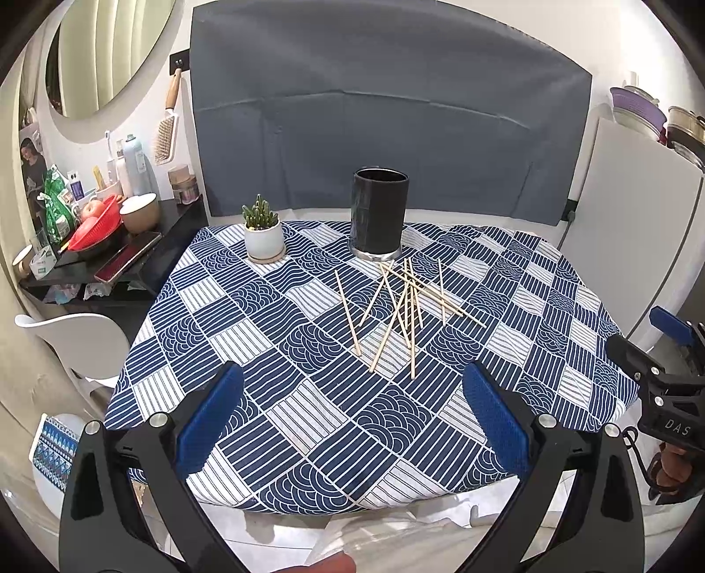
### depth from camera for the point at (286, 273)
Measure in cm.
approx. 50.2 cm

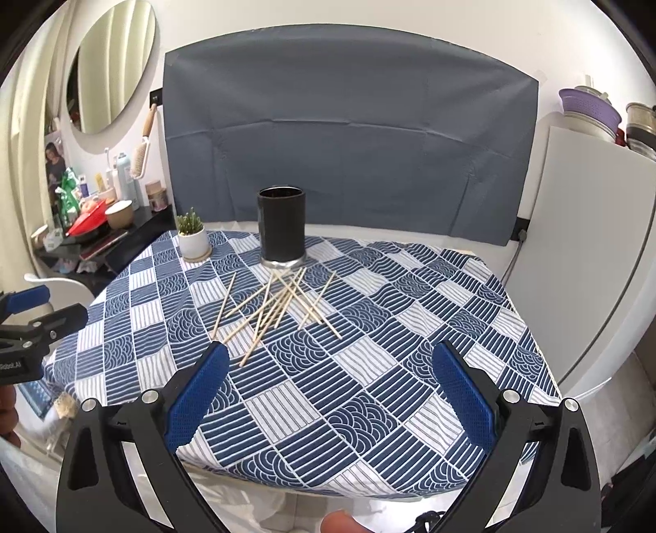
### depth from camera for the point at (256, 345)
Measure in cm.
approx. 38.3 cm

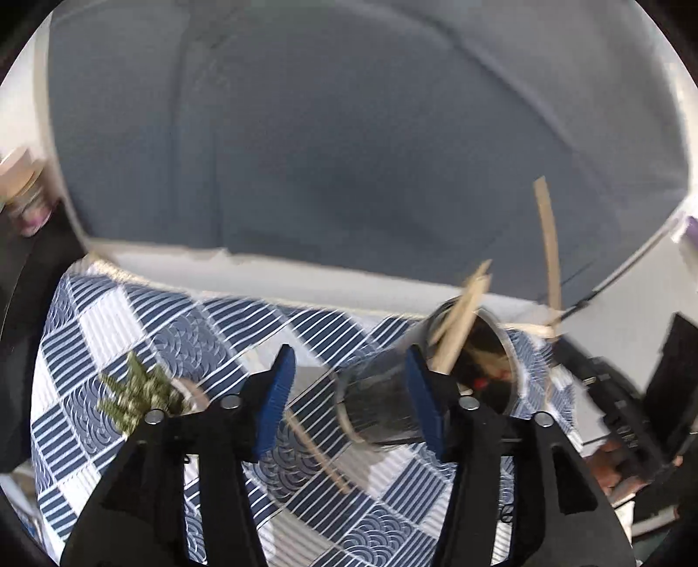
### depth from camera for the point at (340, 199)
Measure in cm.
approx. 27.2 cm

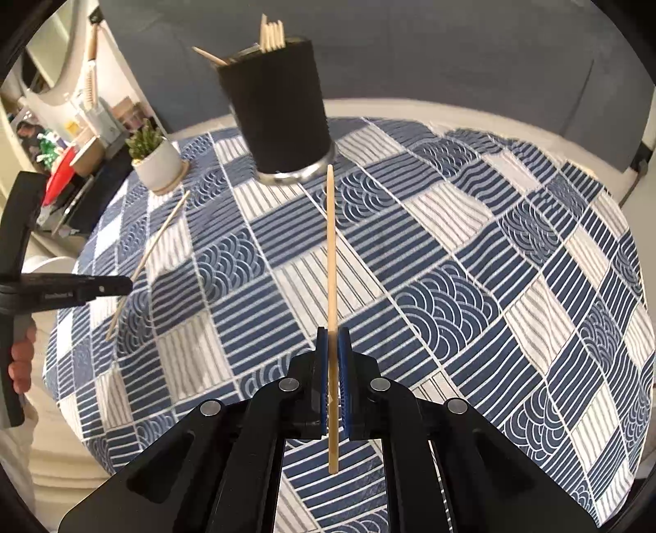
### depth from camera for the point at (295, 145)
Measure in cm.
approx. 25.5 cm

